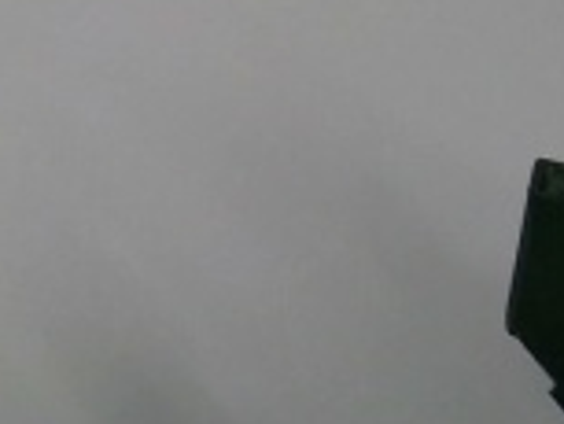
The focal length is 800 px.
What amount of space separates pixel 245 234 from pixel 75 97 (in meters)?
0.06

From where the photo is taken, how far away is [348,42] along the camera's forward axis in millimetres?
219

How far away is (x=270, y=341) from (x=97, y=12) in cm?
11.5

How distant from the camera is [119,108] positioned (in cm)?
20.7

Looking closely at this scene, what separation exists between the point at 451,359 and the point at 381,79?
2.98 inches

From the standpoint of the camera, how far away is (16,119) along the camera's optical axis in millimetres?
206

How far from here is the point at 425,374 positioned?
16.7 centimetres

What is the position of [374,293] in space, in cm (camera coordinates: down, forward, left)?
(1.7, 17.8, -1.8)

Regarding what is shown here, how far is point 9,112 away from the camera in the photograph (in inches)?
8.18

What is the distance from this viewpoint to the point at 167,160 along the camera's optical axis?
7.78 inches

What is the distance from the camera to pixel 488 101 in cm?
20.6

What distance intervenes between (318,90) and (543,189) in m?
0.12

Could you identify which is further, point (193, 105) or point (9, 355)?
point (193, 105)

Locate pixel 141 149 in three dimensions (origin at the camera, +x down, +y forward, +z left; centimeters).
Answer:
(-1.6, 20.0, 3.5)

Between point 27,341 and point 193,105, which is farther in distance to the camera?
point 193,105

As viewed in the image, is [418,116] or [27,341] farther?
[418,116]

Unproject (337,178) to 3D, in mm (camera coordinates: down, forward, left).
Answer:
(-8, 194, -12)

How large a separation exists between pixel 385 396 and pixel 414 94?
7.9 centimetres

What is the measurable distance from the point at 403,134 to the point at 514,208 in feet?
0.10

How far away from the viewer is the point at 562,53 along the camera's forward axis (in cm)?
21.5

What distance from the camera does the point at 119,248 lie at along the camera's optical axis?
184mm
